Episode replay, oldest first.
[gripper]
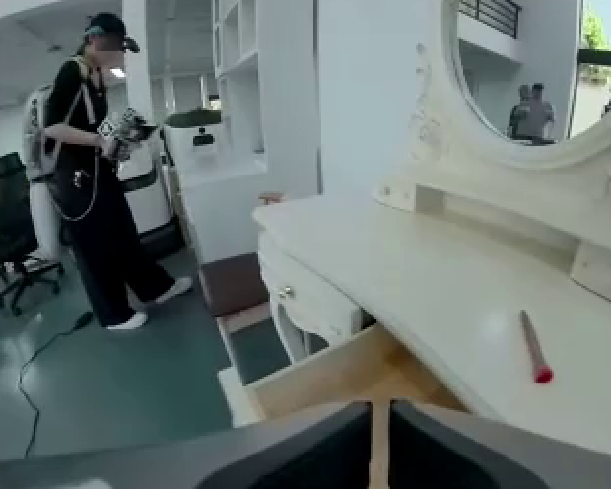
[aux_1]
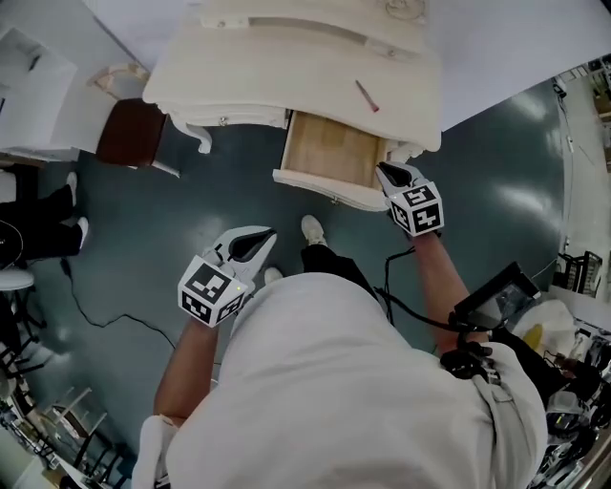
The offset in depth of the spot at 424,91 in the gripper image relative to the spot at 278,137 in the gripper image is -60.0 cm.
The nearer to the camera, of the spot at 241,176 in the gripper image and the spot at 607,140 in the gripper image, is the spot at 607,140 in the gripper image.
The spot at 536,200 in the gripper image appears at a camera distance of 45.0 cm.
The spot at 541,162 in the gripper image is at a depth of 44.4 cm.
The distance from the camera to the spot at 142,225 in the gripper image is 233.0 cm.
